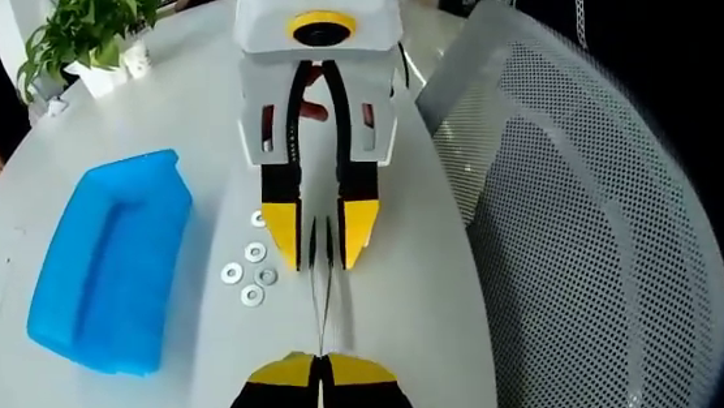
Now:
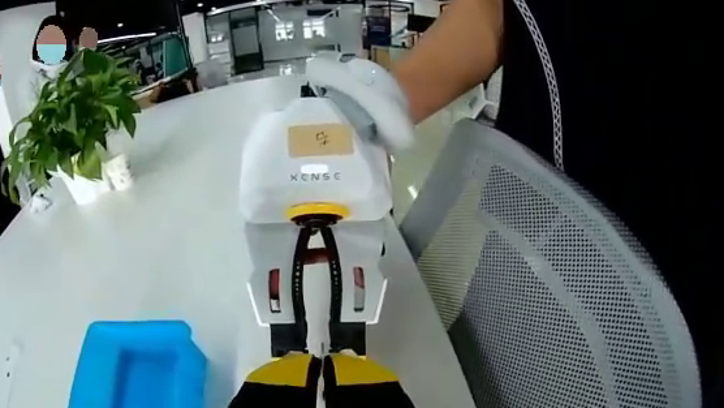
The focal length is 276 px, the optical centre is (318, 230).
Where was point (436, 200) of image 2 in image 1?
[454, 75]
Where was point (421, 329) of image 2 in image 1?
[426, 191]
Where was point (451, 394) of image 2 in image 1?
[454, 266]
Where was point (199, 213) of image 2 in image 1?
[212, 83]
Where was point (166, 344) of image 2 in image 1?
[153, 179]
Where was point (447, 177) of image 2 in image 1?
[467, 54]
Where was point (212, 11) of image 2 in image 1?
out of view
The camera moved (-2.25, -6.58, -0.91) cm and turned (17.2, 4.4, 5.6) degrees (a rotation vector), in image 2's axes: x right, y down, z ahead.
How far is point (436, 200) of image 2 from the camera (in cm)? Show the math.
Match in image 1: (454, 75)
Lens distortion: too large to triangulate
Depth: about 29.8 cm
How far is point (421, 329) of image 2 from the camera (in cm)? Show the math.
Match in image 1: (426, 191)
Lens distortion: too large to triangulate
Depth: about 23.1 cm
